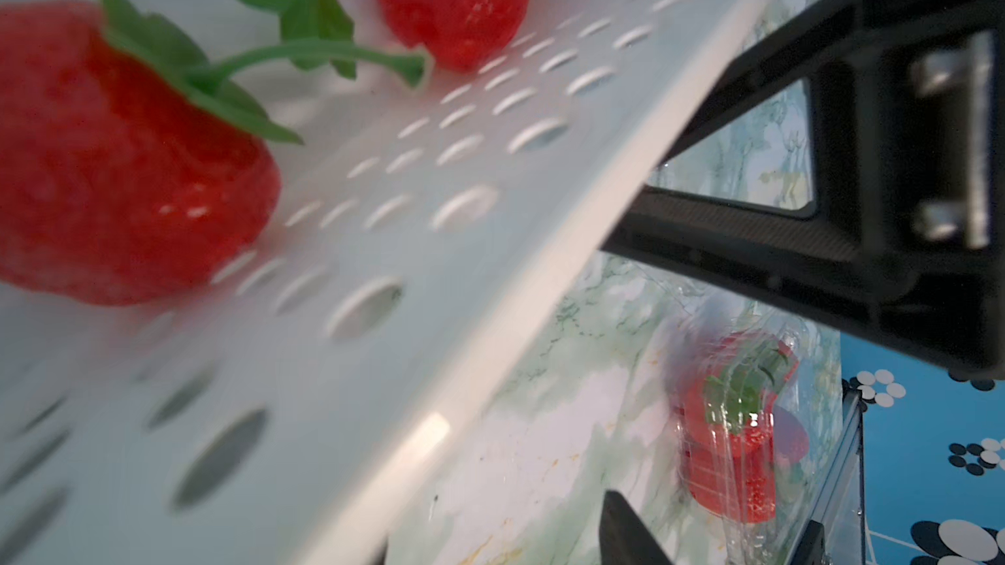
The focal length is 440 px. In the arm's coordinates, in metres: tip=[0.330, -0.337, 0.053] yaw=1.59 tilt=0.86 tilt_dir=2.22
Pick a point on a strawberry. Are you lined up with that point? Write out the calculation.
Strawberry: at (453, 6)
Going straight down, the gripper lands at: (390, 460)
Error right in the picture ≈ 0.000 m
Error up in the picture ≈ 0.107 m
Picture right, in the arm's axes = (cos(yaw), sin(yaw)) = (cos(1.59), sin(1.59)) = (-0.019, 1.000)
Picture up, in the arm's axes = (-sin(yaw), cos(yaw)) = (-1.000, -0.019)
Move = error right * picture right + error up * picture up = 0.000 * (-0.019, 1.000) + 0.107 * (-1.000, -0.019) = (-0.107, -0.002) m
Target = tip + move = (0.330, -0.337) + (-0.107, -0.002) = (0.223, -0.339) m
Length of the move = sqrt((-0.107)^2 + (-0.002)^2) = 0.107 m
Lined up (within 0.02 m)? 0.107 >= 0.02, so no
